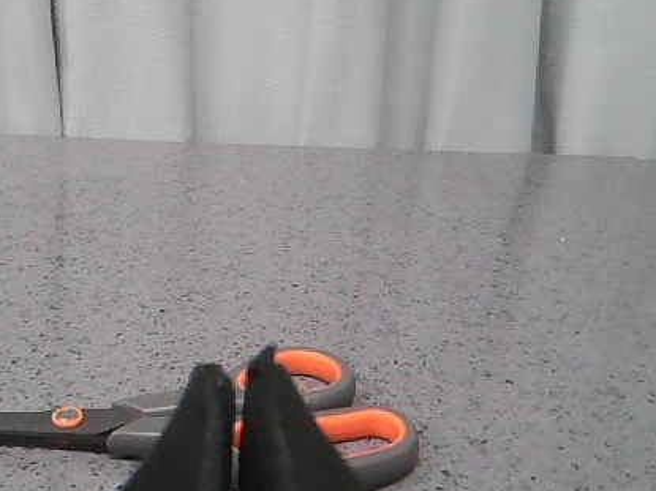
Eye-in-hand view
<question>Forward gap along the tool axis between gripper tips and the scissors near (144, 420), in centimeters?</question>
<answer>12.7</answer>
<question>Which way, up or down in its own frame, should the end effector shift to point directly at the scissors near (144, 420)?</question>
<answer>down</answer>
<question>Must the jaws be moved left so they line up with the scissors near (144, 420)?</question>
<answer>Yes.</answer>
